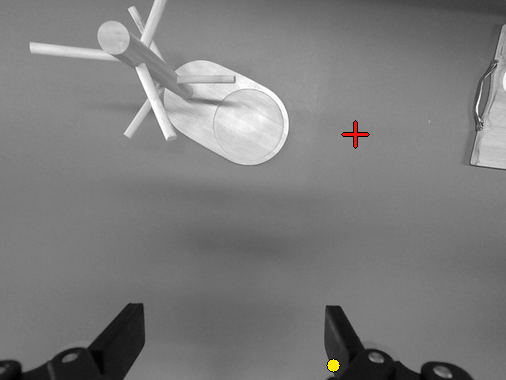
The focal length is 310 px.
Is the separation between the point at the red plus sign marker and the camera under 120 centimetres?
yes

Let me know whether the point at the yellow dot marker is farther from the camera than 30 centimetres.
no

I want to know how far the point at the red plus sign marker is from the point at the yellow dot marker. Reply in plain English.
Measured point to point, the point at the red plus sign marker and the point at the yellow dot marker are 45.6 centimetres apart.

